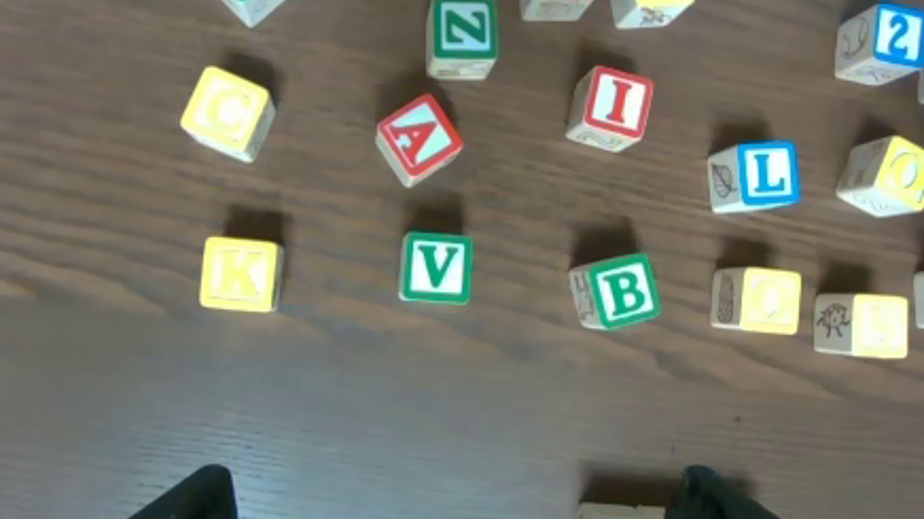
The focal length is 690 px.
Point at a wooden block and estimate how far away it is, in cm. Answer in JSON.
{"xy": [615, 94], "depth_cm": 32.3}
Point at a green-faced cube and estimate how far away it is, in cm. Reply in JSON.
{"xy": [465, 18], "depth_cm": 31.5}
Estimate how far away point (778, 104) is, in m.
0.37
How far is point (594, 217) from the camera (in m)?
0.35
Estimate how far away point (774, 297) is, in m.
0.33
